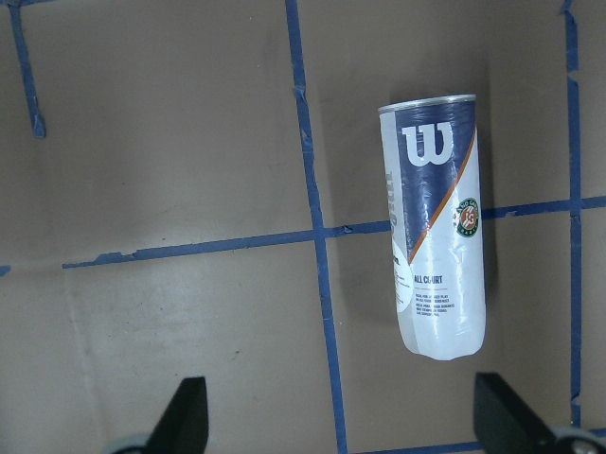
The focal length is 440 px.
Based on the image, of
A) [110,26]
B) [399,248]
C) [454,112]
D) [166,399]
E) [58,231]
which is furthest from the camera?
[166,399]

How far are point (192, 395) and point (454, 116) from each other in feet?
0.888

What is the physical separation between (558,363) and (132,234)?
43.3 centimetres

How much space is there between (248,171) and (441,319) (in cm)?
21.0

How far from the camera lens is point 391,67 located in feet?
1.263

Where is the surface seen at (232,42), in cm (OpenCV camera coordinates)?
(-6.3, -16.1, 38.4)

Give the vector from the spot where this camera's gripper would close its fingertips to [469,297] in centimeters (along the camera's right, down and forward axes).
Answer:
(11.7, -0.2, 18.6)

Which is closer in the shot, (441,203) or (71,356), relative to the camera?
(441,203)

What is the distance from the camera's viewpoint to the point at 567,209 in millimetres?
404

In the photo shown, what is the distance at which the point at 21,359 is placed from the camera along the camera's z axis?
1.457 feet

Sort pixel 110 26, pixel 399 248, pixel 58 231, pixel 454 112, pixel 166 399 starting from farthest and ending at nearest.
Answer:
pixel 166 399
pixel 58 231
pixel 110 26
pixel 399 248
pixel 454 112

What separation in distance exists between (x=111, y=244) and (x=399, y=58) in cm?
31.5

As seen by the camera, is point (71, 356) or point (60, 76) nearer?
point (60, 76)

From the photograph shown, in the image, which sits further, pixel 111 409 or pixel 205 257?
pixel 111 409

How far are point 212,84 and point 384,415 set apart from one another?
36.2 centimetres

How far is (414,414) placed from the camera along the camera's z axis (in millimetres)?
446

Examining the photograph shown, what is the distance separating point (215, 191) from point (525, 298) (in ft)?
1.020

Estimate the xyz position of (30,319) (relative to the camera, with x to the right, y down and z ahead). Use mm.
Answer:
(-272, 92, 436)

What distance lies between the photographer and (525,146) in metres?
0.395

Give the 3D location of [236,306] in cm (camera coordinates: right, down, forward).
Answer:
(-6.7, 7.8, 42.9)

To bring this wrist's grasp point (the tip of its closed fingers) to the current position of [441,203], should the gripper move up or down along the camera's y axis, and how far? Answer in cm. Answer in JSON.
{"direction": "up", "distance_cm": 7.5}

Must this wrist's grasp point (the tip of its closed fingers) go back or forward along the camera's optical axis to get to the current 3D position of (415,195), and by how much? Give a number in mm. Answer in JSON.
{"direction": "forward", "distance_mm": 177}

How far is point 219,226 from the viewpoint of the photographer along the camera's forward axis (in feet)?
1.359

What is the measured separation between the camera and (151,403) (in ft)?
1.475

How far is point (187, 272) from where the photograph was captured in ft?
1.389

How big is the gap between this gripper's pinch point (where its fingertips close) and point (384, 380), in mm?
303

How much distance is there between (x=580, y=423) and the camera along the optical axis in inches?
17.48
